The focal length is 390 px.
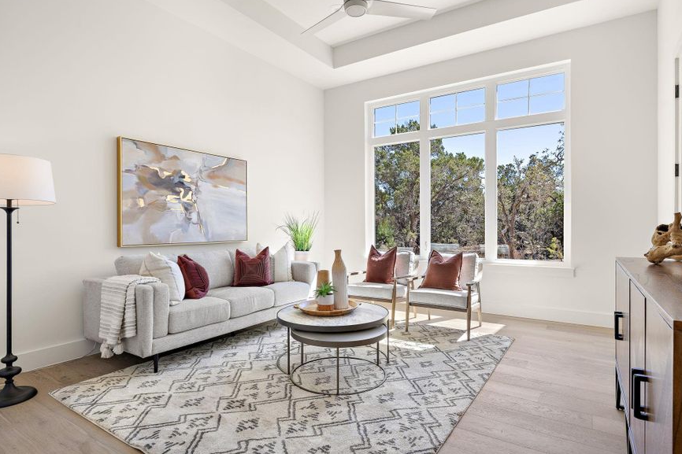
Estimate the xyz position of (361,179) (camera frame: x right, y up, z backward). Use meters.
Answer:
(0.32, 0.77, -6.26)

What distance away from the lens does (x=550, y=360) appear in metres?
3.39

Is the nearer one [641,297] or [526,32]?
[641,297]

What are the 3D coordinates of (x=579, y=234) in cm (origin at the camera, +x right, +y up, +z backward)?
(281, -9, -459)

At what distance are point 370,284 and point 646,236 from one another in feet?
10.1

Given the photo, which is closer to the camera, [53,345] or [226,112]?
[53,345]

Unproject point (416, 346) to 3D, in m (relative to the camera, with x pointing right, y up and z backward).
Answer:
(0.73, -1.16, -3.80)

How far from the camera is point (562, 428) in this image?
7.54ft

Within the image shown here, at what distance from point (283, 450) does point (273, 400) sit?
2.02ft

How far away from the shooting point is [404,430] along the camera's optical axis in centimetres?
228

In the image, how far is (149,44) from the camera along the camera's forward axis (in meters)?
4.12

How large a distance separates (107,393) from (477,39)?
207 inches

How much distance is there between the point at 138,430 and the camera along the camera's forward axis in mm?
2301

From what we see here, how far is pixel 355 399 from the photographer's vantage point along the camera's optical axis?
268 cm

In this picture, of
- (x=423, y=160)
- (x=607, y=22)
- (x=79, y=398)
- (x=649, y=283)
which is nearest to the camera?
(x=649, y=283)

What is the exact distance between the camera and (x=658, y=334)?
103 cm

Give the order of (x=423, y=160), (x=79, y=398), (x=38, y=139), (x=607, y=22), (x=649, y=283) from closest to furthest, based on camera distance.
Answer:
(x=649, y=283)
(x=79, y=398)
(x=38, y=139)
(x=607, y=22)
(x=423, y=160)

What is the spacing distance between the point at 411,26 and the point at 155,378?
4817 millimetres

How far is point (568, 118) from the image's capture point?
15.5 ft

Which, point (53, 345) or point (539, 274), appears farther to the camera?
point (539, 274)

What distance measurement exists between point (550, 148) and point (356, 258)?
124 inches

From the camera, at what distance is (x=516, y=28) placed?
15.0 ft

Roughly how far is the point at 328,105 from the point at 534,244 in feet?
12.8
